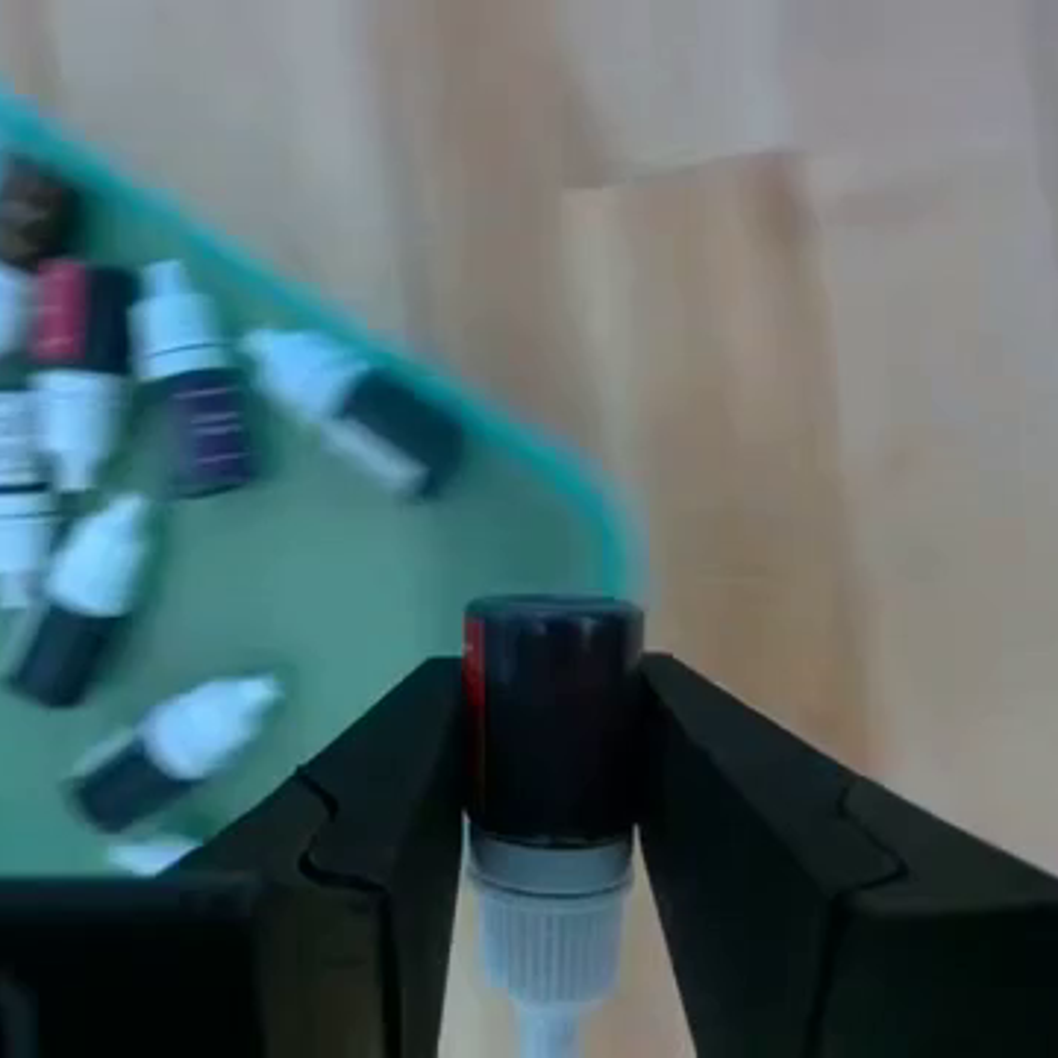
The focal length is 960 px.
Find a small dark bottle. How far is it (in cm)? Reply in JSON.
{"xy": [392, 436], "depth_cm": 18.2}
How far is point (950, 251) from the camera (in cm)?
17.5
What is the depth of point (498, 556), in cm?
19.5
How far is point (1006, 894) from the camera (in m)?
0.055
